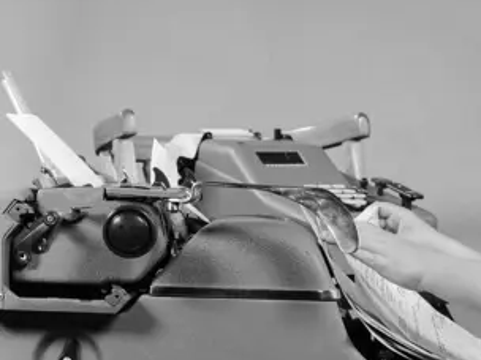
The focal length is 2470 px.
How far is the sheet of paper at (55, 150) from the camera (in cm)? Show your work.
Edges: (14, 113), (88, 186)
Real size: about 7.7 cm
Apparent size = sqrt((88 - 14)^2 + (186 - 113)^2) = 104 px
Distance = focal length * real size / apparent size = 2470 * 7.7 / 104 = 182.9 cm
